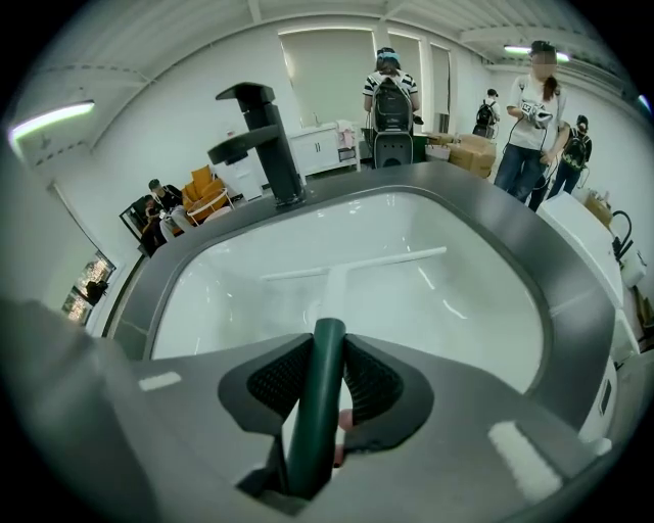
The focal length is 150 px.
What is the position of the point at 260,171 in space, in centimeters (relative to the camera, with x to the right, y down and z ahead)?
(-117.5, -147.2, 226.7)

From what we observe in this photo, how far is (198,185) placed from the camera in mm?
1969

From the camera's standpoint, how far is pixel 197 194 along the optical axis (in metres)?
2.060

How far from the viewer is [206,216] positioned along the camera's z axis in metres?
1.925

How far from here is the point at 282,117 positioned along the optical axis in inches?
71.03

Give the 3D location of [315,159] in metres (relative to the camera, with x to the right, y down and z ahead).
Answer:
(-0.206, -1.435, 2.015)

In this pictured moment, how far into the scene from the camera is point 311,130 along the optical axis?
1708mm

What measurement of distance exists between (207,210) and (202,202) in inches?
10.59

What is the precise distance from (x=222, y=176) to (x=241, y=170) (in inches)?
20.62

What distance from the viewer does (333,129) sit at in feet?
5.734

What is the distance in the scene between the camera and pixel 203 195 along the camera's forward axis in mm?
1727

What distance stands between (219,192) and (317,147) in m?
1.503

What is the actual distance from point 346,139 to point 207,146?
217.2cm

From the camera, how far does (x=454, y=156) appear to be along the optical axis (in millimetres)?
1642

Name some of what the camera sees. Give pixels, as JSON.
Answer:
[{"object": "black faucet", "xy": [265, 137]}, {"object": "long white blade", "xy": [354, 264]}, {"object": "dark green handle", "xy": [318, 410]}, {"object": "grey counter", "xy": [571, 297]}, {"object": "white sink basin", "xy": [491, 307]}]
